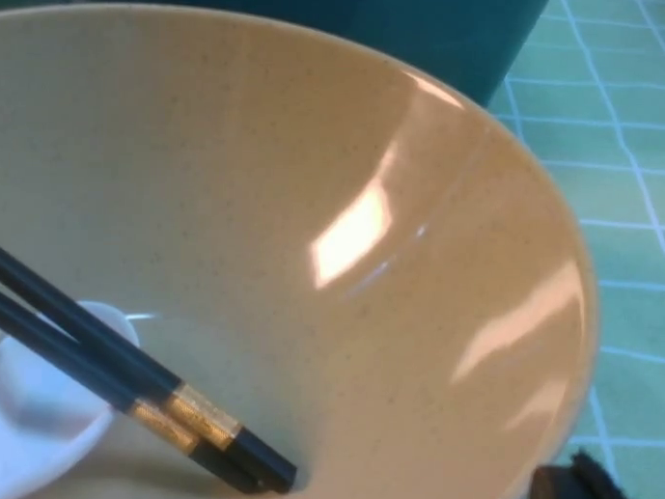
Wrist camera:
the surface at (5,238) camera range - 26 centimetres
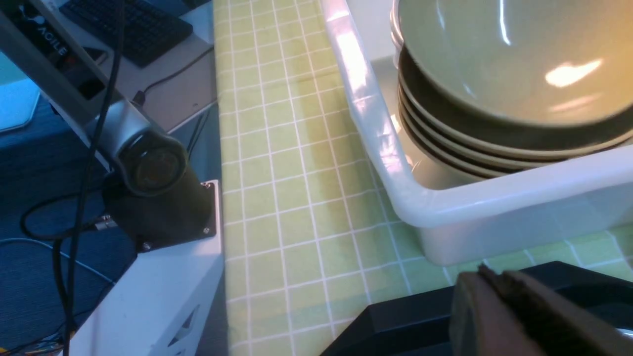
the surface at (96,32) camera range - 99 centimetres
